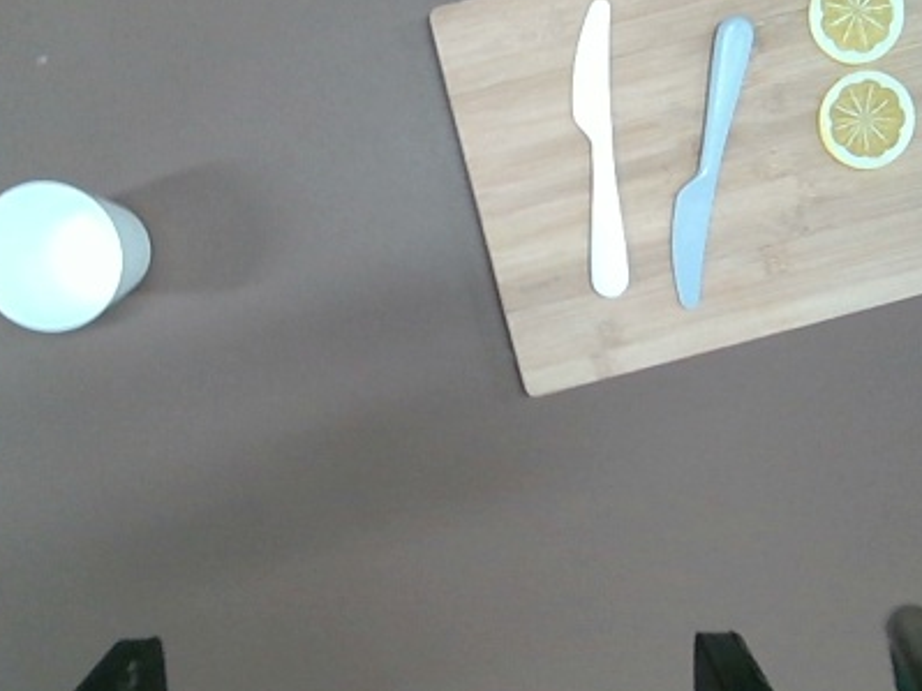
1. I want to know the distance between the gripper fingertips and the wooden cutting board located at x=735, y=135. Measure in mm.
approx 436 mm
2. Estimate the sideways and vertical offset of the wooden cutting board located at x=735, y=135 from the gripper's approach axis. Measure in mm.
162 mm to the right and 128 mm up
